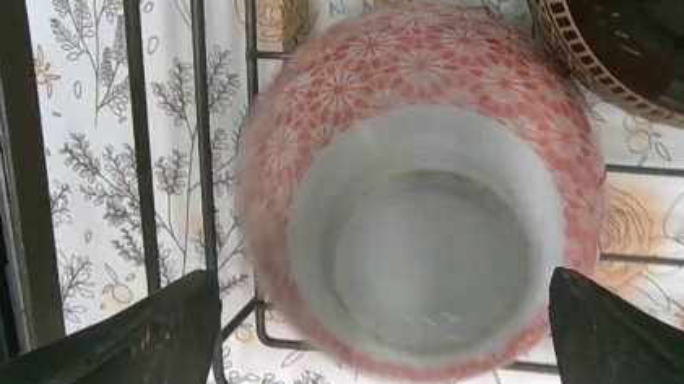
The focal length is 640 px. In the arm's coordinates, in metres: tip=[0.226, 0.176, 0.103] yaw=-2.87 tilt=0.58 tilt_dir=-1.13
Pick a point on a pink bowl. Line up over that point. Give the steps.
Pink bowl: pixel (423, 170)
Spot straight below the gripper: (385, 276)
Offset right in the image: about 0.009 m
Offset up in the image: about 0.025 m
Image right, in the arm's axes = (cos(yaw), sin(yaw)) = (cos(-2.87), sin(-2.87)) = (-0.963, -0.268)
Image up, in the arm's axes = (-sin(yaw), cos(yaw)) = (0.268, -0.963)
Move = offset right * image right + offset up * image up = 0.009 * (-0.963, -0.268) + 0.025 * (0.268, -0.963) = (-0.002, -0.026) m
New position = tip + move = (0.226, 0.176) + (-0.002, -0.026) = (0.224, 0.150) m
Length of the move = sqrt((-0.002)^2 + (-0.026)^2) = 0.026 m
Already lined up (within 0.02 m)? 0.026 >= 0.02, so no
